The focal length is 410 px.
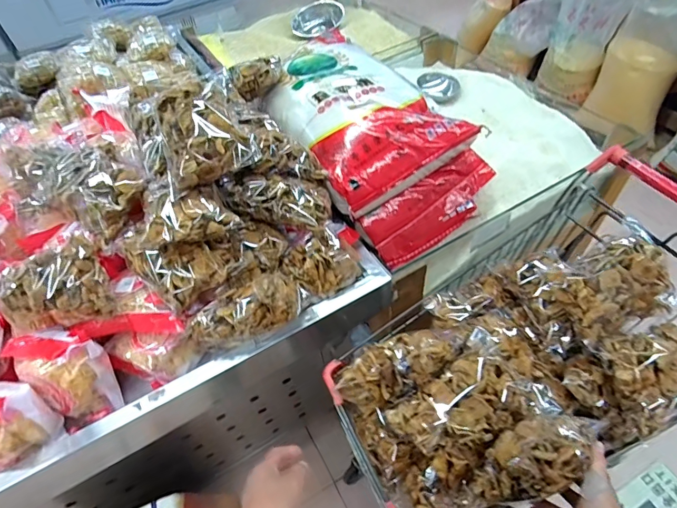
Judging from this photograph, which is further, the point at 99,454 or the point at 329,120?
the point at 99,454

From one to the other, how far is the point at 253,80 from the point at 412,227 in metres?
0.473

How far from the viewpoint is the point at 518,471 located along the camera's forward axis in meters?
0.537

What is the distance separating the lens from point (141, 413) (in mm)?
682

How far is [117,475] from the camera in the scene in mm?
1034

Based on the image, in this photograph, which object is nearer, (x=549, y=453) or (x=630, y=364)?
(x=549, y=453)

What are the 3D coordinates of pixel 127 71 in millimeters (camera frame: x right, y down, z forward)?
(-581, -502, 1114)

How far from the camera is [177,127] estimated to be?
2.140 ft

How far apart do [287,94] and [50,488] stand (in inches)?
40.99

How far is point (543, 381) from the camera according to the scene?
0.669 m

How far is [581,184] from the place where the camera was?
871 millimetres

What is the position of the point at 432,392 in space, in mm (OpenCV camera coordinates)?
(146, 215, 639)

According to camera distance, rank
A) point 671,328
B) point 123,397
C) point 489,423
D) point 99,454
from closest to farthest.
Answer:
point 489,423 → point 671,328 → point 123,397 → point 99,454

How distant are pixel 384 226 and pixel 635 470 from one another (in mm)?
1149

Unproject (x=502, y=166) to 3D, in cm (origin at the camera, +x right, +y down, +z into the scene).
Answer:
(40.5, -21.6, 101.9)

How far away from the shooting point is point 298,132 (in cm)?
88.9

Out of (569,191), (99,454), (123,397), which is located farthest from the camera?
(99,454)

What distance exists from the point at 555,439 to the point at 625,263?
1.026ft

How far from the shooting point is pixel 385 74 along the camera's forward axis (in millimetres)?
922

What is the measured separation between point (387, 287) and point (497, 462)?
1.127 feet

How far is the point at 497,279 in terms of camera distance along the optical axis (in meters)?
0.823

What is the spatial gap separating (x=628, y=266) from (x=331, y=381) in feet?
1.738

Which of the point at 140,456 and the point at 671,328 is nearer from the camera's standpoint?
the point at 671,328
